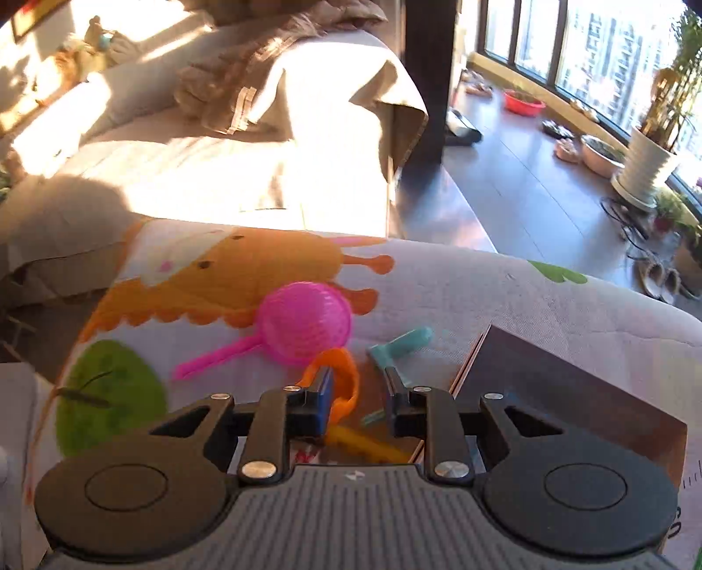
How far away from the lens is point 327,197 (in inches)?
31.49

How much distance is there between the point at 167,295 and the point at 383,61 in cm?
60.6

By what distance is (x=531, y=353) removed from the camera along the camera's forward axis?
18.9 centimetres

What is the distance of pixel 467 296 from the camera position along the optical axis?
29.3 cm

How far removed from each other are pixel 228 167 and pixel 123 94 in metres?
0.861

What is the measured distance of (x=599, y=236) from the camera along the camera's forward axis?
1131mm

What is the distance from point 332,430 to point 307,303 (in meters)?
0.102

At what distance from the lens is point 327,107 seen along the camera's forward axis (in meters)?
0.619

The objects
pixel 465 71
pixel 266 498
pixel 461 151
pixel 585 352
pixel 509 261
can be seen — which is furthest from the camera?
pixel 465 71

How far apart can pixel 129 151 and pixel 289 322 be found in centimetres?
91.5

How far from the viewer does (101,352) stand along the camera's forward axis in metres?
0.266

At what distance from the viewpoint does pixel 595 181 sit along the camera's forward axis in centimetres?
141.0

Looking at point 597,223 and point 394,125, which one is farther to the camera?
point 597,223

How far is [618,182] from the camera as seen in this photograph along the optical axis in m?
1.268

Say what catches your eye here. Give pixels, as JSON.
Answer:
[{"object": "orange toy", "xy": [338, 382]}]

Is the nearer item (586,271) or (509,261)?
(509,261)

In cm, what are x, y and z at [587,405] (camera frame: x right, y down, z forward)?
(16.3, 7.7, 17.8)

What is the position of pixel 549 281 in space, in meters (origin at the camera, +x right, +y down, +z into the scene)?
(0.202, -0.015, 0.299)
